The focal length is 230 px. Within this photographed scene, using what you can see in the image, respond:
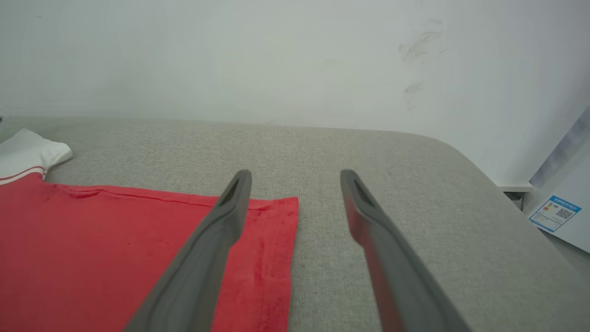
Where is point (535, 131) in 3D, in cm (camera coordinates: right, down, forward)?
(69.8, -9.0, 61.8)

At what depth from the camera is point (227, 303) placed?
15.4 centimetres

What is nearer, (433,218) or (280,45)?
(433,218)

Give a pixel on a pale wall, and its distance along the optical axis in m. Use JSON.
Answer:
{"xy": [276, 59], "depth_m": 0.505}

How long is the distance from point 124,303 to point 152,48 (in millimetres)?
526

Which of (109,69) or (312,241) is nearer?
(312,241)

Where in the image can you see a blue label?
(553, 213)

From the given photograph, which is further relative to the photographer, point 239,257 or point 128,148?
point 128,148

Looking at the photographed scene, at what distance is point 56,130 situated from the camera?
1.133ft

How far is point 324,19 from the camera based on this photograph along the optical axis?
1.515ft

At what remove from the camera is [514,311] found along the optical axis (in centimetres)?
16.2

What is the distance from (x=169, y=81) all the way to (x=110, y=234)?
446 millimetres

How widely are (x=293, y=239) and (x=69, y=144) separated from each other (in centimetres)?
34.9

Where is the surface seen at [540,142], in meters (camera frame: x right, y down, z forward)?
(0.739, -0.062, 0.639)

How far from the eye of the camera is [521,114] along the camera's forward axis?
23.06 inches

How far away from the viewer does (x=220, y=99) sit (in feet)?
1.821

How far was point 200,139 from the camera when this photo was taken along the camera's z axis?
332 mm

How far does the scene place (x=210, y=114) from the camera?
1.889 feet

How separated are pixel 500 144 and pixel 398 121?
33.5 cm
